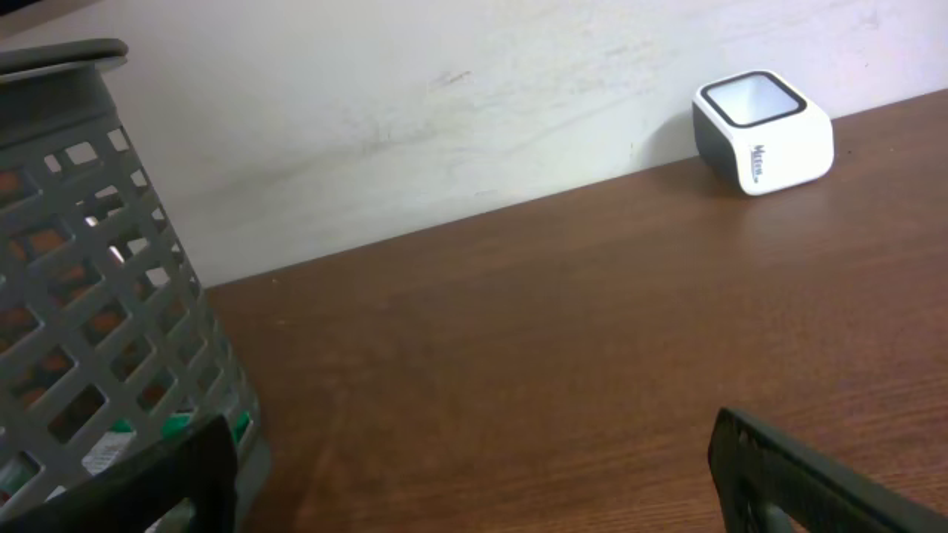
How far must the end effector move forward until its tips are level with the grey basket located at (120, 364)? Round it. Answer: 5 inches.
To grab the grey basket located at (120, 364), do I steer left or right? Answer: Should be left.
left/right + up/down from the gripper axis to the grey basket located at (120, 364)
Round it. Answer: Shift 7 inches to the left and 3 inches down.
